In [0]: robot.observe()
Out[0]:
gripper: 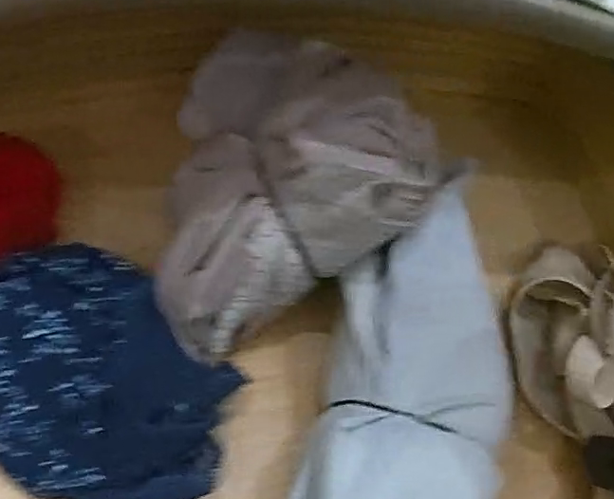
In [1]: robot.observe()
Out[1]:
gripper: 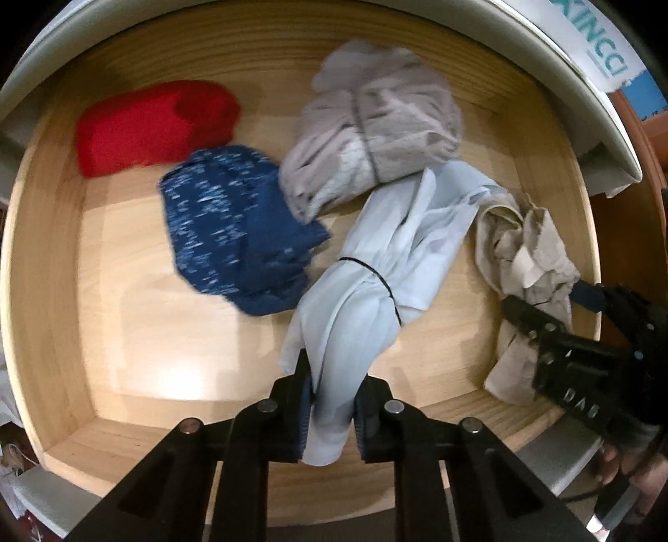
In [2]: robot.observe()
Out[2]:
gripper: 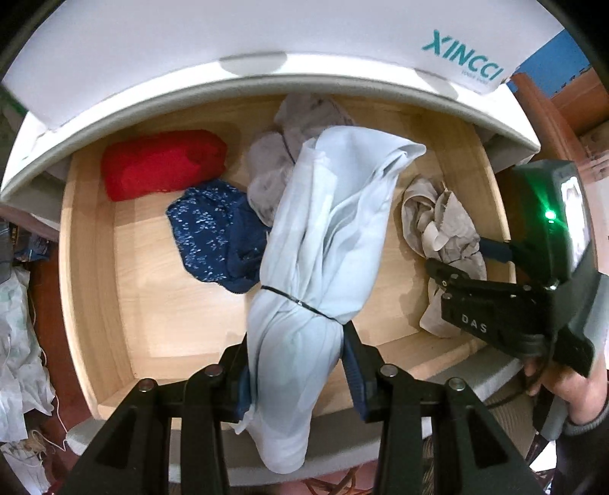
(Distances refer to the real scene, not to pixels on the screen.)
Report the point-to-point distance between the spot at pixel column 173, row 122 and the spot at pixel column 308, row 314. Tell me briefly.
Approximately 31.2 centimeters.

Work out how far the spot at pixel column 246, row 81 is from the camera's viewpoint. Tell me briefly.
About 10.5 centimeters from the camera.

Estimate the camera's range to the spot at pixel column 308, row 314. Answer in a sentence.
That's 9.2 centimeters.

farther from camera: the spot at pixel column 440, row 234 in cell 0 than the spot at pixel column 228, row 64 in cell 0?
Nope.

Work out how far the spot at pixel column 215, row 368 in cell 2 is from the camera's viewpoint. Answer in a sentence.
I'd estimate 8.1 centimeters.

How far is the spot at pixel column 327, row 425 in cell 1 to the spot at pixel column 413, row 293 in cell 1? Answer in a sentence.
I'd say 7.7 centimeters.

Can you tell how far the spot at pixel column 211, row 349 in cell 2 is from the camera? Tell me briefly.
23.2 centimeters from the camera.

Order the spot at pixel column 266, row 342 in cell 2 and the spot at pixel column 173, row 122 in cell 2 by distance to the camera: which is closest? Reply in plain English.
The spot at pixel column 266, row 342 in cell 2, I think.

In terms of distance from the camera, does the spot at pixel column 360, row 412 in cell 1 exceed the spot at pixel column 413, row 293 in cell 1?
Nope.

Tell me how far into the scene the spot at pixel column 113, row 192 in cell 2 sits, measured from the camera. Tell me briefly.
Close to 20.6 centimeters.

